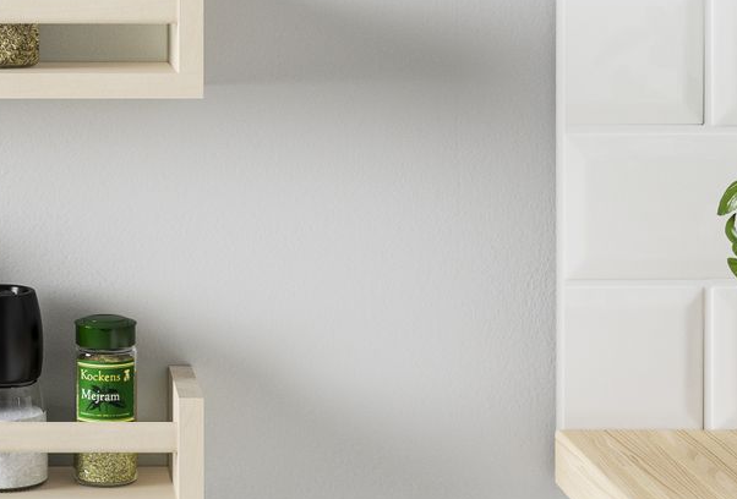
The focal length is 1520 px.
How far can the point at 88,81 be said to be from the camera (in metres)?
1.37

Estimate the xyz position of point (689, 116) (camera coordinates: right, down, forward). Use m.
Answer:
(0.32, -0.13, 1.57)

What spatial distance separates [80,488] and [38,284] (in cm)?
23

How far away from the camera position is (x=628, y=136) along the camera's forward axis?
157 centimetres

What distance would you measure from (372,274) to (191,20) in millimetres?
353

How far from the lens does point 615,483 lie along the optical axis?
4.61 feet

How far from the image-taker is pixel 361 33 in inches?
61.4

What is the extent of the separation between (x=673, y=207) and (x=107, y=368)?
1.95 ft

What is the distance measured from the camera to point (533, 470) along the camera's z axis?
5.33ft

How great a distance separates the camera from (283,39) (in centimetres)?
155

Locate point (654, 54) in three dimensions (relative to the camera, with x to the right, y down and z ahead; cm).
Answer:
(29, -20, 157)

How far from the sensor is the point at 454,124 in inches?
62.4

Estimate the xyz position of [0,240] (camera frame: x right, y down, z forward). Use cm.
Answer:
(-38, -1, 153)

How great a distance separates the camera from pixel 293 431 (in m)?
1.59

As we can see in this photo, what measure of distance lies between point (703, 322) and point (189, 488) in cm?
56

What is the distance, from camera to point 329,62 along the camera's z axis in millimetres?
1558

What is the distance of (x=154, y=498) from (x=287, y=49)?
1.56 feet

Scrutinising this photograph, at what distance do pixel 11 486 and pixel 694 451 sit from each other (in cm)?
67
